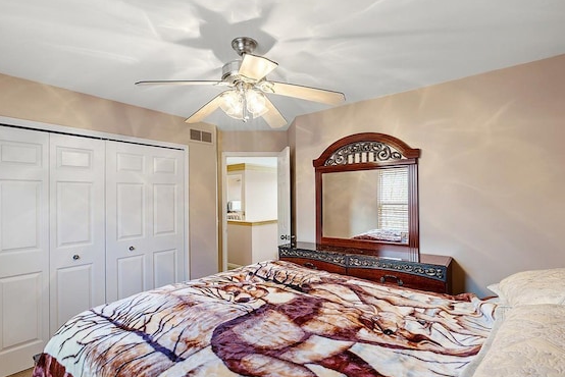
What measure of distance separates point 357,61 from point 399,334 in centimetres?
190

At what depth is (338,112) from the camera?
333 cm

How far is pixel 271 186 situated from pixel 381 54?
17.5 feet

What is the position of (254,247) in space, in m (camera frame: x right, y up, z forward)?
(-0.53, -1.10, 5.24)

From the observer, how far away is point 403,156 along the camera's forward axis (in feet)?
9.41

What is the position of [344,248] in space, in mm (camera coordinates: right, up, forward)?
(668, -658, 3111)

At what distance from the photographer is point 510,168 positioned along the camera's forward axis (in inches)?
93.0

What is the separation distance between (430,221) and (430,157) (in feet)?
1.99

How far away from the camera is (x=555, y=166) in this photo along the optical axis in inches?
87.2

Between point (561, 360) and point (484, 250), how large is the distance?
6.76ft

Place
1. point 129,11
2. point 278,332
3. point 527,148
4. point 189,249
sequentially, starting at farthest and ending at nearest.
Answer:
point 189,249, point 527,148, point 129,11, point 278,332

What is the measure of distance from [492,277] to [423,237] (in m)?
0.59

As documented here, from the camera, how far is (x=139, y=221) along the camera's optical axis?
10.0 feet

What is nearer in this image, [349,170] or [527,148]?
[527,148]

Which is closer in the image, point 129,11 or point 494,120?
point 129,11

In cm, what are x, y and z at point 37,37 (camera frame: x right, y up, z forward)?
(-157, 97, 178)

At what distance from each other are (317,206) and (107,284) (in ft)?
7.93

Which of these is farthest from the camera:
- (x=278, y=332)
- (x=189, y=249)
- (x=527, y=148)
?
(x=189, y=249)

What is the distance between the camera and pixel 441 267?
229cm

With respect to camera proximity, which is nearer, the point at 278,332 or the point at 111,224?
the point at 278,332

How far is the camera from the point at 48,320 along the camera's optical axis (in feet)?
7.81

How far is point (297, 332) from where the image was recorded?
1139 millimetres

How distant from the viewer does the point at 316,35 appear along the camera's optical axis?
1834 millimetres
